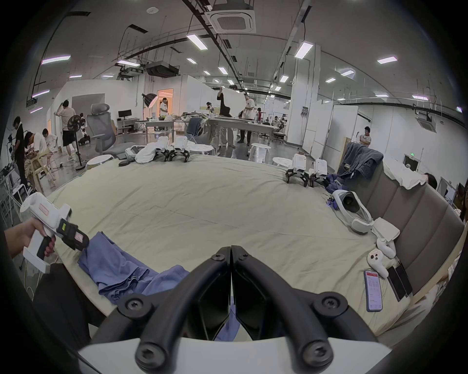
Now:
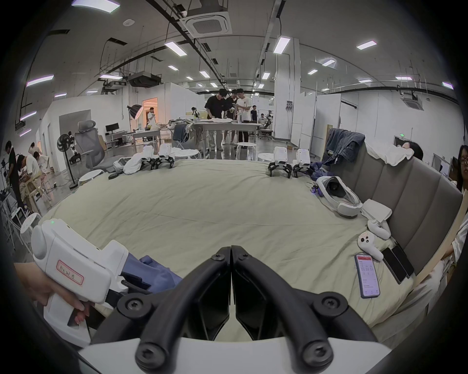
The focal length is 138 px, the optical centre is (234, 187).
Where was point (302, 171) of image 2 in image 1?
[318, 182]
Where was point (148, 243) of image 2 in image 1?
[163, 243]
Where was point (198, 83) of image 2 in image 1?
[214, 79]
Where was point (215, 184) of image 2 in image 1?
[233, 185]
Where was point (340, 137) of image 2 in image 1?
[358, 153]
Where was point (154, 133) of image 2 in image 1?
[168, 124]
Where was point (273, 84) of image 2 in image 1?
[290, 88]
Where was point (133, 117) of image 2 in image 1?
[147, 105]
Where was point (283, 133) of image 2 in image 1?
[296, 138]
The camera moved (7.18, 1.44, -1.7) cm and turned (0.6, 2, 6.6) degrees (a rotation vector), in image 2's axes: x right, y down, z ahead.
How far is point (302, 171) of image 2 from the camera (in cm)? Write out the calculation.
Match in image 1: (318, 182)
Lens distortion: too large to triangulate
Estimated depth ≈ 89.7 cm
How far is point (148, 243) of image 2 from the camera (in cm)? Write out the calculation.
Match in image 1: (163, 243)
Lens distortion: too large to triangulate
Estimated depth ≈ 35.6 cm
